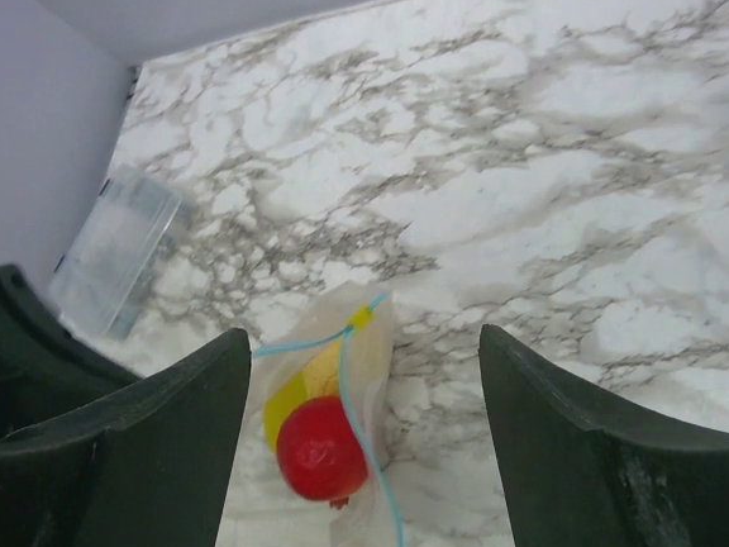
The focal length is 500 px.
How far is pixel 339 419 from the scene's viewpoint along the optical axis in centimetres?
35.8

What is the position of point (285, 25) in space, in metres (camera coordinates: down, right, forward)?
(-0.332, -0.106, 0.668)

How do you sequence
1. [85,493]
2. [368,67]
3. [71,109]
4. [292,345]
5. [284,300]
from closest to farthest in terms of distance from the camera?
[85,493] < [292,345] < [284,300] < [368,67] < [71,109]

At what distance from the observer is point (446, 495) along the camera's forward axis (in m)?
0.397

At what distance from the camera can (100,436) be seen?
0.074 meters

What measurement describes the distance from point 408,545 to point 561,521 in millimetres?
364

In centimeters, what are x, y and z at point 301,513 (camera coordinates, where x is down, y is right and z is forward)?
(21.8, -5.7, 45.0)

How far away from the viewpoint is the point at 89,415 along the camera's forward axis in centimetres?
8.6

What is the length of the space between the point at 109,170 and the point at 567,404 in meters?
0.816

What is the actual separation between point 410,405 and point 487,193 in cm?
20.6

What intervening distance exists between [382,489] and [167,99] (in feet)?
2.060

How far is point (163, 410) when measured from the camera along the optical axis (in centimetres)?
9.2

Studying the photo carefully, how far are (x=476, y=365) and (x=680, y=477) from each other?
0.377 m

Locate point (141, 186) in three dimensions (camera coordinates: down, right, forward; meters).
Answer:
(-0.110, -0.284, 0.641)

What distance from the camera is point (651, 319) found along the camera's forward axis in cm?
36.4

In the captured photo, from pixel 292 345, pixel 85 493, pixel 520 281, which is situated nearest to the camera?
pixel 85 493

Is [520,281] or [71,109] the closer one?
[520,281]

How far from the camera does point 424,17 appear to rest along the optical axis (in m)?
0.558

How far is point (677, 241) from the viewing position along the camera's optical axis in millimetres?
372

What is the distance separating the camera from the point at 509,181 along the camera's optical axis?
451 millimetres

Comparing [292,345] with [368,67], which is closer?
[292,345]

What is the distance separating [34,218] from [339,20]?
511mm

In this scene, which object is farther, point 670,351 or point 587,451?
point 670,351
